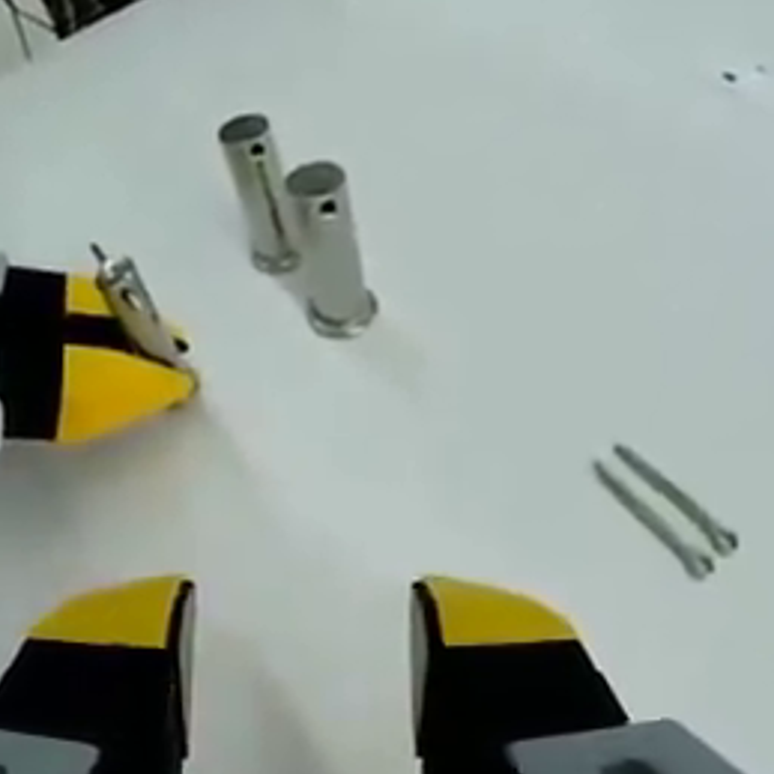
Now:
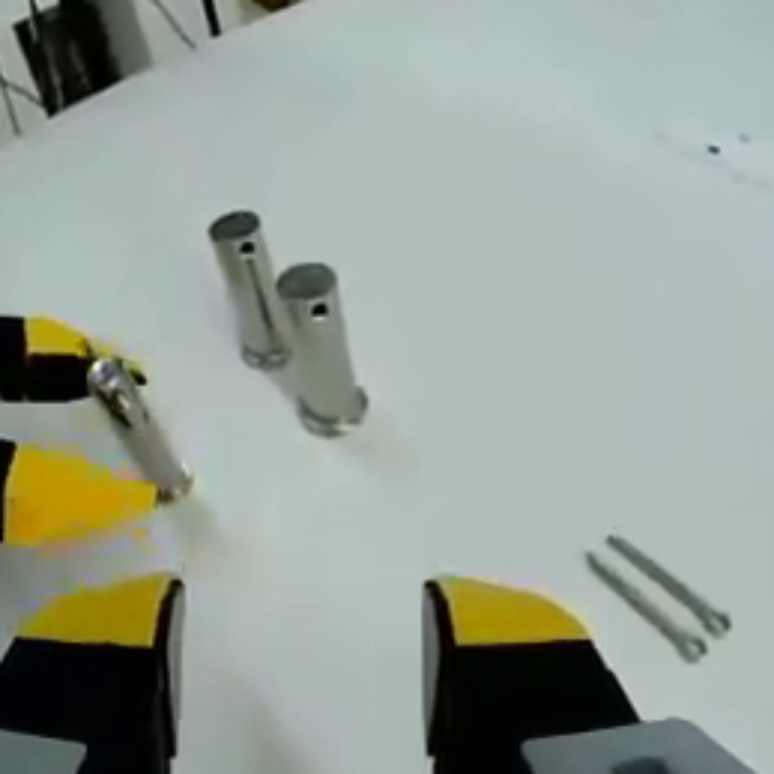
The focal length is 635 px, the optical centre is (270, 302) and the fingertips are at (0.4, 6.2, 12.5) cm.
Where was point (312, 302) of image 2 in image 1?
[321, 199]
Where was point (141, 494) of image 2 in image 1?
[150, 398]
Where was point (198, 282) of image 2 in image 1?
[208, 188]
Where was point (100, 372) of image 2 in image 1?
[111, 272]
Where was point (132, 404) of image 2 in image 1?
[140, 303]
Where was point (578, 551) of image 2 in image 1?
[585, 460]
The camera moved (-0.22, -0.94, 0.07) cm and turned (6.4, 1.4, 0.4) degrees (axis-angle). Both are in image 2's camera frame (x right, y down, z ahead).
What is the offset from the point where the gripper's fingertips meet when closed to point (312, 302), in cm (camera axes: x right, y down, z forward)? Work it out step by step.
Match in image 1: (321, 199)
Lens distortion: small
Without the rotation = (321, 199) rotated by (-6.4, -1.4, -0.4) degrees = (304, 271)
Disparity in y = 271 - 302 = -31 px
Pixels from centre = 271 - 302 = -31 px
Depth = (focal length · move down - pixels from centre · move ahead) / disparity = (635 · (-0.94) - (-31) · 0.07) / (-31) = (-596.9 - (-2.17)) / (-31) = -594.73 / (-31) = 19.2 cm
Right of the camera = (x - centre x) · depth / focal length = (312 - 270) · 19.2 / 635 = 1.3 cm
Down from the camera = (y - centre y) · depth / focal length = (302 - 302) · 19.2 / 635 = 0.0 cm
From the fingertips = (right, down, depth) - fingertips = (1.3, 0.0, 19.2) - (0.4, 6.2, 12.5) = (0.9, -6.2, 6.7) cm
If I closed now, would that point be between the fingertips? no
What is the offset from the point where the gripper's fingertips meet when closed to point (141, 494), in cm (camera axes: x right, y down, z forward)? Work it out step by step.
Match in image 1: (150, 398)
Lens distortion: too large to triangulate
Depth by eye ≈ 18.4 cm
Right of the camera ≈ -3.9 cm
Down from the camera ≈ 5.8 cm
From the fingertips = (right, down, depth) - fingertips = (-3.9, 5.8, 18.4) - (0.4, 6.2, 12.5) = (-4.3, -0.4, 5.9) cm
If I closed now, would that point be between the fingertips? no
